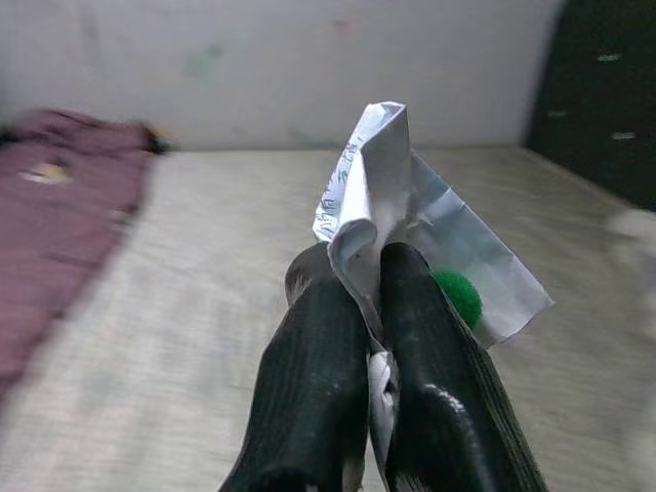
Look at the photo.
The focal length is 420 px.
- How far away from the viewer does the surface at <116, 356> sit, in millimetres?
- approximately 609 millimetres
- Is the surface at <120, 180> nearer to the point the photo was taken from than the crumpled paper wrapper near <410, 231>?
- no
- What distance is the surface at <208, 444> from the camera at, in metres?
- approximately 0.49 metres
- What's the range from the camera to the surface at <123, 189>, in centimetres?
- approximately 101 centimetres
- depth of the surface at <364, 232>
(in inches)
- approximately 3 inches
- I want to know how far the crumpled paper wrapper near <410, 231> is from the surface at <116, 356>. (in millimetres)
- approximately 623 millimetres
